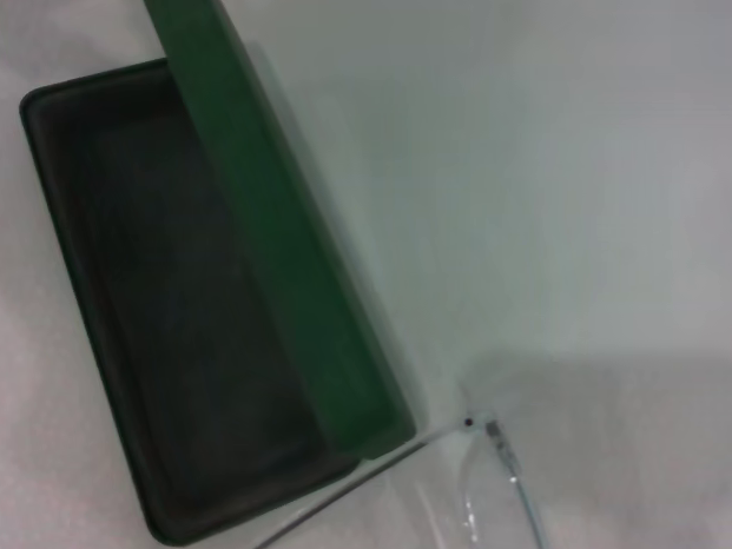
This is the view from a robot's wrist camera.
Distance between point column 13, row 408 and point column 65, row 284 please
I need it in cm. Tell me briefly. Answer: A string stretched from point column 13, row 408 to point column 65, row 284 would measure 4.5 cm.
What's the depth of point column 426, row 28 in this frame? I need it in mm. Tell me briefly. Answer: From the viewpoint of this photo, point column 426, row 28 is 317 mm away.
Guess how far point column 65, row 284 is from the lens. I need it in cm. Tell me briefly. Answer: From the lens, point column 65, row 284 is about 25.4 cm away.
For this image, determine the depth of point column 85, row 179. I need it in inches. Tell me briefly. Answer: From the viewpoint of this photo, point column 85, row 179 is 10.6 in away.
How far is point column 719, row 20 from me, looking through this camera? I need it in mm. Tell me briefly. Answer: The distance between the lens and point column 719, row 20 is 344 mm.
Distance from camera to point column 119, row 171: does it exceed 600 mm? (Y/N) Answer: N.
